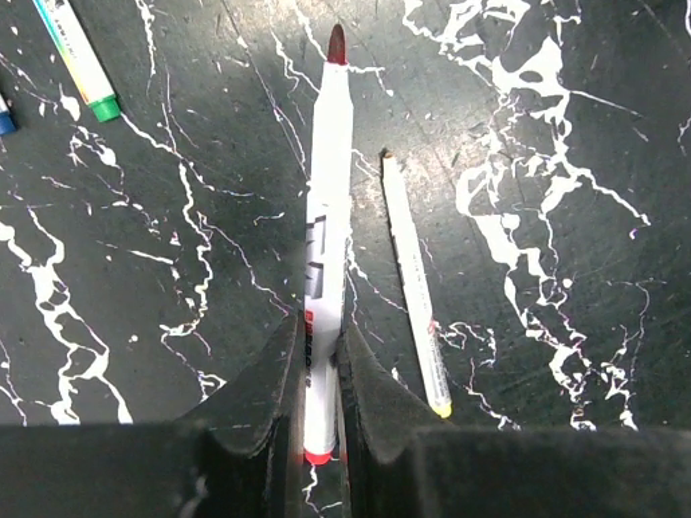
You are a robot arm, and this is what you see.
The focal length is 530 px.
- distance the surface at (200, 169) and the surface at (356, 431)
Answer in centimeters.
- 15.8 cm.
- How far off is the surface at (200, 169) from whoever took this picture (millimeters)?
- 209 mm.
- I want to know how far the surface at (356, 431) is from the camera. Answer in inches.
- 3.0 in.
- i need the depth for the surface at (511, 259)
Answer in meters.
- 0.237 m.
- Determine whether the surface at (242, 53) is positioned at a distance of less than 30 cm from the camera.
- Yes.
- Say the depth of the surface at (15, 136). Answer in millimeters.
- 197 mm.
